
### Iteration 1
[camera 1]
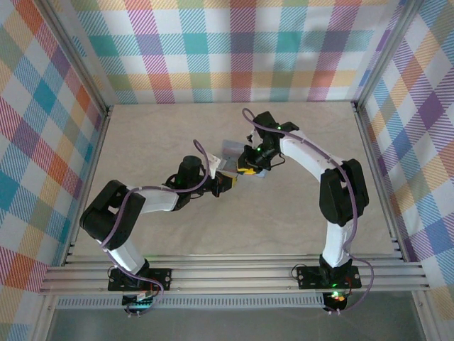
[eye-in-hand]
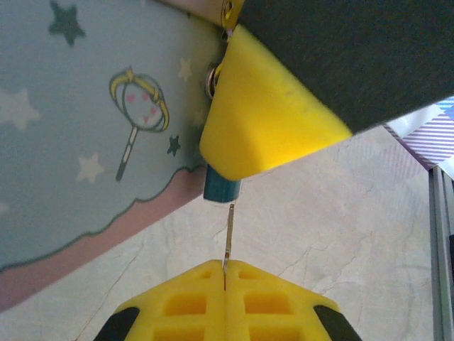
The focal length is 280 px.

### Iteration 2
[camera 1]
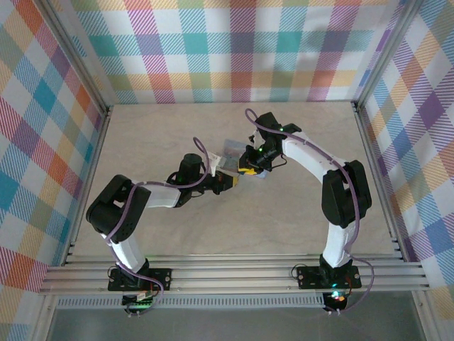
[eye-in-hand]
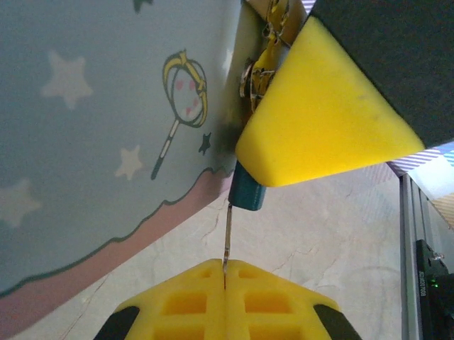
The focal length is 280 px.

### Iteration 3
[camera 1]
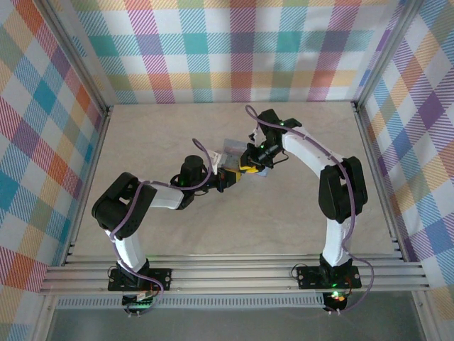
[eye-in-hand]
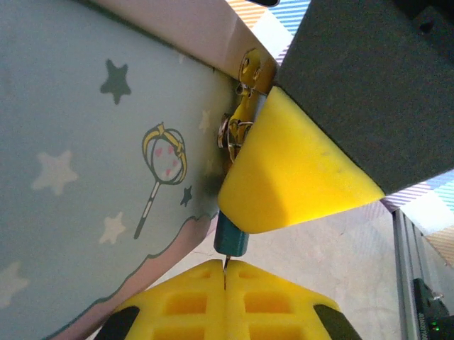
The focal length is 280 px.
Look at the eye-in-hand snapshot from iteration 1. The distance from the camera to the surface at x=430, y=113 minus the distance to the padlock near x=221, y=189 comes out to 47.0 centimetres.
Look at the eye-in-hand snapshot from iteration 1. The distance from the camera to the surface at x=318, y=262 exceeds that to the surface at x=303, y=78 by 19.4 centimetres.
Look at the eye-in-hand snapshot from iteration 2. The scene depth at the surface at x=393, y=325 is 29.6 centimetres.
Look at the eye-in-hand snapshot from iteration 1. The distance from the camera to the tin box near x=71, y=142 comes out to 5.4 centimetres.
